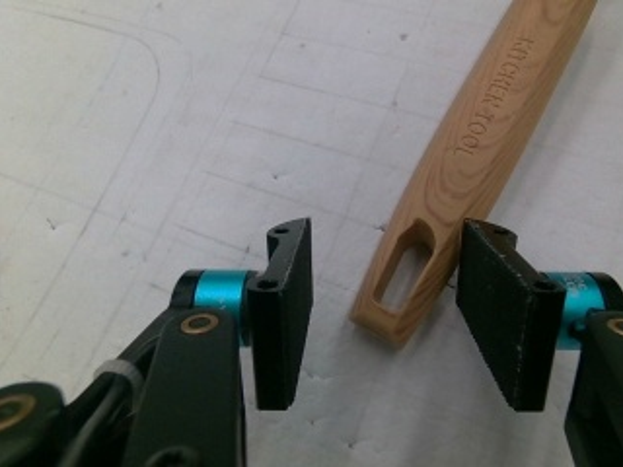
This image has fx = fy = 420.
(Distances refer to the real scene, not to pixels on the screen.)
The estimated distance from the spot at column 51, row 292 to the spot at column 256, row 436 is 8.1 cm.
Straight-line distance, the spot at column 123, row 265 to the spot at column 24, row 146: 6.8 cm.
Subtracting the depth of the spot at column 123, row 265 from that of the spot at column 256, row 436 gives -2.6 cm.
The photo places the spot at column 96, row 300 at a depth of 13.5 cm.
